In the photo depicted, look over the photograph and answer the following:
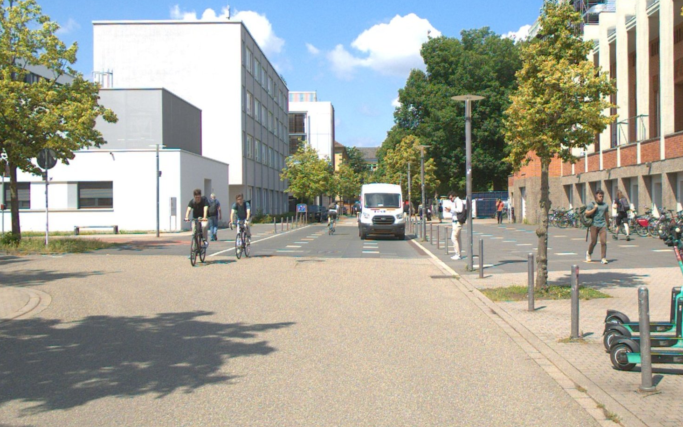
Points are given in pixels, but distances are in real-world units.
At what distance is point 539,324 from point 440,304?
2306 millimetres

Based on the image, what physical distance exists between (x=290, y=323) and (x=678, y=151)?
2648 centimetres

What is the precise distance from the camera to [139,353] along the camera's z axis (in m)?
7.67

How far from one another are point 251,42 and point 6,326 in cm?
6040

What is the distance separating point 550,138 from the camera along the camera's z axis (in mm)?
12132

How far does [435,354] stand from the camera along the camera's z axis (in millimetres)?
7586

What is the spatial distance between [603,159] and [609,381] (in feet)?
122

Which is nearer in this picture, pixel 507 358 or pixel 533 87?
pixel 507 358

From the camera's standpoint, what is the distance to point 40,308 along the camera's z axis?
1076 cm

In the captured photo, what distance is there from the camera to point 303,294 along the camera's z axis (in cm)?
1250

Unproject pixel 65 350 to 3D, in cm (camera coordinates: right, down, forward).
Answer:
(-283, 134, 786)

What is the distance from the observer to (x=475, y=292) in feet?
42.5

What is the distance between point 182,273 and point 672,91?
2513cm

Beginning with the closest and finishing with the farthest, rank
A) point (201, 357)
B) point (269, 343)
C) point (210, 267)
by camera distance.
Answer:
point (201, 357), point (269, 343), point (210, 267)

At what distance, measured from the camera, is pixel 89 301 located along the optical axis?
37.8 ft

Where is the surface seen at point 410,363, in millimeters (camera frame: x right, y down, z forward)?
(667, 1380, 7276)

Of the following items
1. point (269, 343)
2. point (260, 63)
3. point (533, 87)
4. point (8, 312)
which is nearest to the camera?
point (269, 343)

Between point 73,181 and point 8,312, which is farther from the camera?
point 73,181

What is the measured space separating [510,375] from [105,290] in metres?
8.34

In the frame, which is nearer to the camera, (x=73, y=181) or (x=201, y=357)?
(x=201, y=357)

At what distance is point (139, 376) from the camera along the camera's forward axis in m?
6.66

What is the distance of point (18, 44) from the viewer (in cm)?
2401

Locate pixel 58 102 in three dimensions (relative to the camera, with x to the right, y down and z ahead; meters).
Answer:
(-9.22, -3.44, 24.87)
